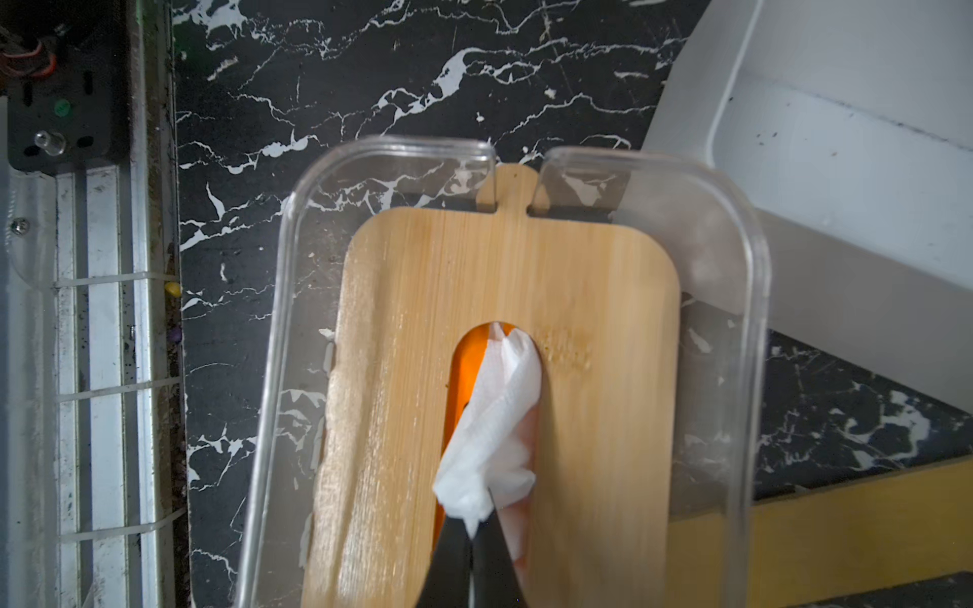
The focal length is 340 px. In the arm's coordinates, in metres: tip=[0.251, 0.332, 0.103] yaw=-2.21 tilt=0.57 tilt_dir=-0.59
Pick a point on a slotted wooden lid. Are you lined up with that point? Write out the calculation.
Slotted wooden lid: pixel (605, 369)
Where the gripper would land: (480, 426)
Gap right in the picture ≈ 0.040 m
Gap up in the picture ≈ 0.033 m
Picture right, in the arm's axes = (cos(yaw), sin(yaw)) = (cos(-2.21), sin(-2.21)) = (-0.597, -0.803)
Picture up, in the arm's axes = (-sin(yaw), cos(yaw)) = (0.803, -0.597)
Move = gap right × picture right + gap up × picture up = 0.040 × (-0.597, -0.803) + 0.033 × (0.803, -0.597) = (0.003, -0.052) m
Target = tip + move = (0.251, 0.332) + (0.003, -0.052) = (0.254, 0.280) m
Distance to move = √(0.003² + (-0.052)²) = 0.052 m
Lined up (within 0.02 m)? 0.052 ≥ 0.02, so no
